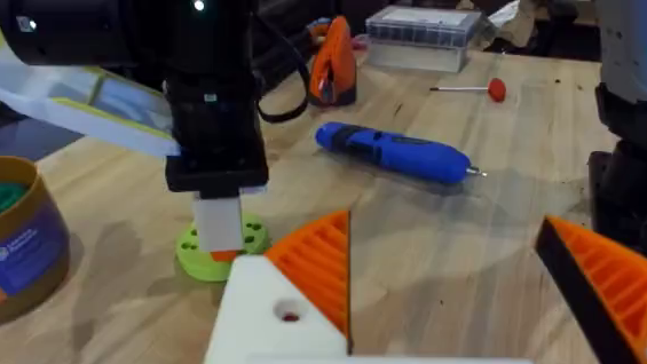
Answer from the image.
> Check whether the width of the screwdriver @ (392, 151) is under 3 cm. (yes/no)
no
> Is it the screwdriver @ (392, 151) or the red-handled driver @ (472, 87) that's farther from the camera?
The red-handled driver sits farther back.
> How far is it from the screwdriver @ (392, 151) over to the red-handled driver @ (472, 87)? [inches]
approx 12.5 in
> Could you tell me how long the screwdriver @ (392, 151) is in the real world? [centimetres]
Around 20.6 cm long.
